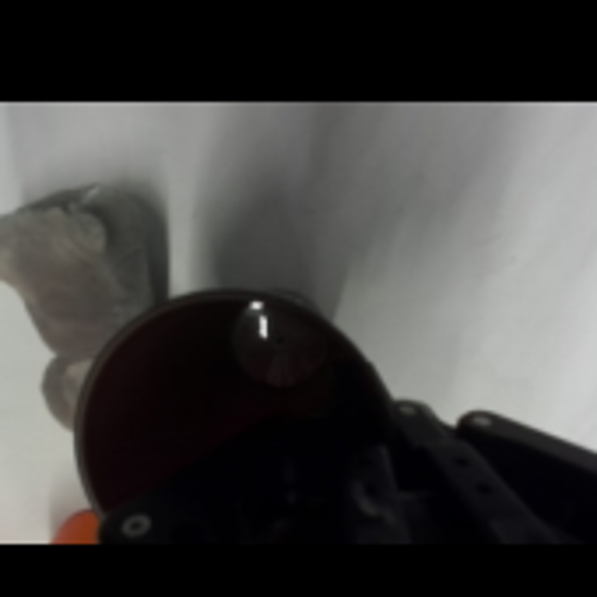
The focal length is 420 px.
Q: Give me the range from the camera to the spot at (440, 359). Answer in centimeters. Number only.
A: 26.8
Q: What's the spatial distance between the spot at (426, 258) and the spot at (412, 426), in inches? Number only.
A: 6.2
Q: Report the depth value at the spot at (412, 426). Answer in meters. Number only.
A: 0.110
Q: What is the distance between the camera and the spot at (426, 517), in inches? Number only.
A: 3.3
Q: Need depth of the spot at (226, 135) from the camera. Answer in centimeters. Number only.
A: 22.4
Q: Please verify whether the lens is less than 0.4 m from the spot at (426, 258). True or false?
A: True.
